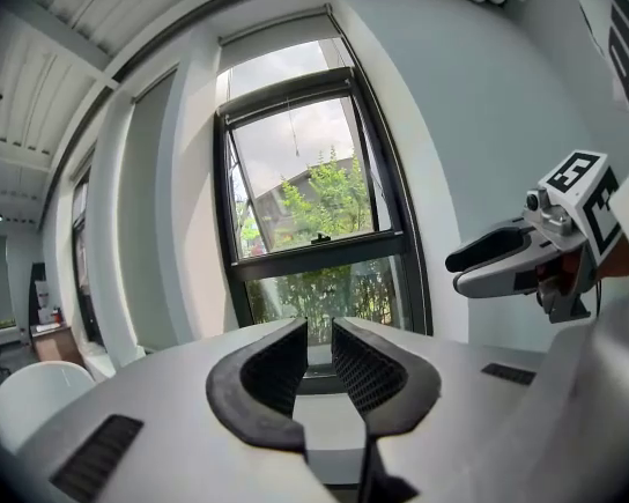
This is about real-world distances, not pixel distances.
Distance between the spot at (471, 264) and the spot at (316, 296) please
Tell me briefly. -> About 71.6 centimetres.
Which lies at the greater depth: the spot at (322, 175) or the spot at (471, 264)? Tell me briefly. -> The spot at (322, 175) is further.
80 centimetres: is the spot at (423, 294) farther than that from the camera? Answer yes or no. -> no
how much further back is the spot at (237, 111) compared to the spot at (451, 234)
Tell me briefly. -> Roughly 31.1 centimetres.
